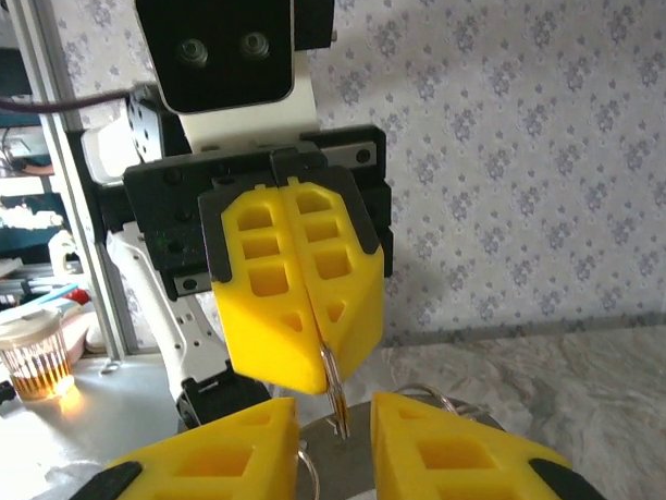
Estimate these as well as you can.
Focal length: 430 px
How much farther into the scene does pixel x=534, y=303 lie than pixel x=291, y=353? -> 66.9 centimeters
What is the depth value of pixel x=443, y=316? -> 77.7 centimeters
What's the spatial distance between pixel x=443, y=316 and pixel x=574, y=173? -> 32.4 centimeters
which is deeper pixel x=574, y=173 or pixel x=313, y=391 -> Pixel x=574, y=173
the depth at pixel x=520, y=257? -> 74.5 centimeters
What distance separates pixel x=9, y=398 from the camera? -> 64.1 centimeters
